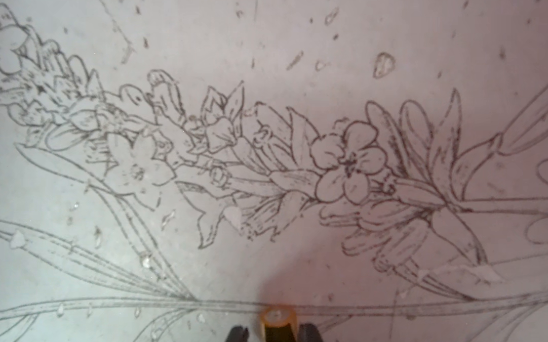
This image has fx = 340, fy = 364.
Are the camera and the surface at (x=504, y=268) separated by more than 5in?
no

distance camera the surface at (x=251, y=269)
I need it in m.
0.104m

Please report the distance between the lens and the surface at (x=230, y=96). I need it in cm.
9.6cm

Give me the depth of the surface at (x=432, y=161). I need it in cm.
9.5cm

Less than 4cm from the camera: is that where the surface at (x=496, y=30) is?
no

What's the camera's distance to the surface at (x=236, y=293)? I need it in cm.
10.6cm

